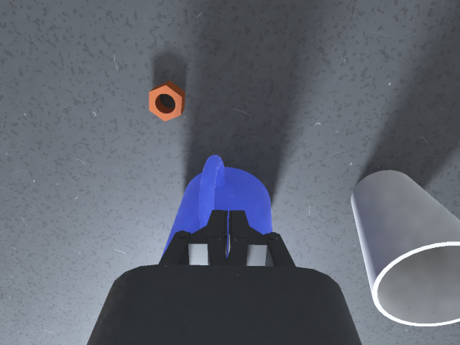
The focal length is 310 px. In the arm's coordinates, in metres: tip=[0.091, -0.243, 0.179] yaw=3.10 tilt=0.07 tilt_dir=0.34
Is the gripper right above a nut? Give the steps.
Nut: pixel (160, 107)
Spot straight below the gripper: (238, 138)
Offset right in the picture ≈ -0.063 m
Offset up in the picture ≈ 0.027 m
Picture right, in the arm's axes = (cos(yaw), sin(yaw)) = (cos(3.10), sin(3.10)) = (-0.999, 0.042)
Picture up, in the arm's axes = (-sin(yaw), cos(yaw)) = (-0.042, -0.999)
Move = offset right × picture right + offset up × picture up = -0.063 × (-0.999, 0.042) + 0.027 × (-0.042, -0.999) = (0.062, -0.030) m
New position = tip + move = (0.091, -0.243) + (0.062, -0.030) = (0.153, -0.273) m
Distance to move = √(0.062² + (-0.030)²) = 0.069 m
Lined up (within 0.02 m)? 0.069 ≥ 0.02, so no
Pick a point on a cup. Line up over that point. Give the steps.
Cup: pixel (400, 233)
Spot straight below the gripper: (238, 138)
Offset right in the picture ≈ 0.110 m
Offset up in the picture ≈ -0.023 m
Picture right, in the arm's axes = (cos(yaw), sin(yaw)) = (cos(3.10), sin(3.10)) = (-0.999, 0.042)
Picture up, in the arm's axes = (-sin(yaw), cos(yaw)) = (-0.042, -0.999)
Move = offset right × picture right + offset up × picture up = 0.110 × (-0.999, 0.042) + (-0.023) × (-0.042, -0.999) = (-0.109, 0.028) m
New position = tip + move = (0.091, -0.243) + (-0.109, 0.028) = (-0.018, -0.215) m
Distance to move = √((-0.109)² + 0.028²) = 0.113 m
Already lined up (within 0.02 m)? 0.113 ≥ 0.02, so no
